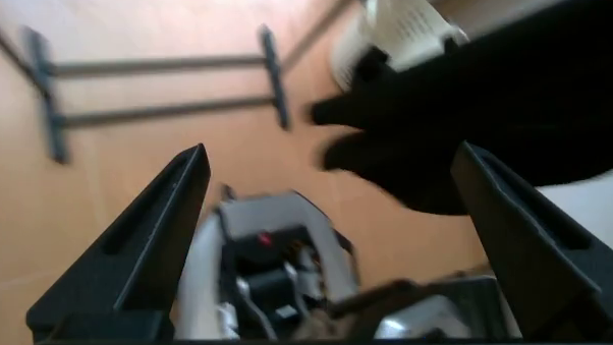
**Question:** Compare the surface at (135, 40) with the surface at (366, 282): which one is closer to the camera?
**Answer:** The surface at (135, 40) is closer.

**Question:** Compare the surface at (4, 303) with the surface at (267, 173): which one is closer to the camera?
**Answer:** The surface at (4, 303) is closer.

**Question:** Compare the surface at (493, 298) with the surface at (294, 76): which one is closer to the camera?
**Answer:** The surface at (493, 298) is closer.

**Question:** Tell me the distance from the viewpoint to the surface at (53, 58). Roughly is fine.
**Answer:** About 1.01 m from the camera.

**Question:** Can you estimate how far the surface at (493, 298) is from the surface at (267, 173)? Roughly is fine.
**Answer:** Approximately 0.91 m.

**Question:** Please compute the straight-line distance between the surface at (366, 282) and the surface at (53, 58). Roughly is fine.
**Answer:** 1.34 m

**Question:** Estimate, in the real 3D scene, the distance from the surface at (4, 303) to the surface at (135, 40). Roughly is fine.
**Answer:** 0.86 m

